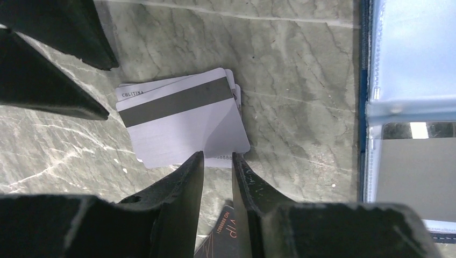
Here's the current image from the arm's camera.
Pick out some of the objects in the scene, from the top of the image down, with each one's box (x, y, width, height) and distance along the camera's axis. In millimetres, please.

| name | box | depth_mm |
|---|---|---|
| blue card holder | [359, 0, 97, 243] | 102 |
| gray card | [376, 122, 80, 100] | 116 |
| black VIP card | [194, 206, 45, 52] | 185 |

